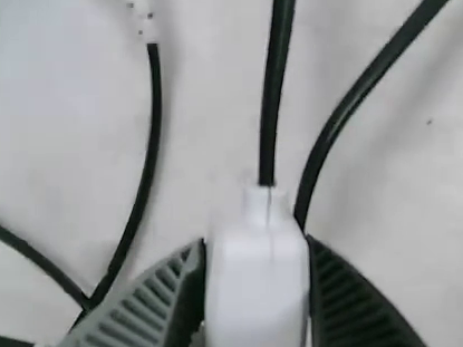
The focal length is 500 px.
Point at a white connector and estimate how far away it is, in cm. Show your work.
Pixel: (258, 254)
Endpoints: (205, 310), (305, 313)
Apparent size = sqrt((305 - 205)**2 + (313 - 310)**2) = 100 px
Physical size ~ 2.2 cm
Depth = focal length * physical size / apparent size = 500 * 2.2 / 100 = 11.0 cm
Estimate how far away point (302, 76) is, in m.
0.137
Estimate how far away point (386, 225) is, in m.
0.150
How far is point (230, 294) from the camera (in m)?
0.107
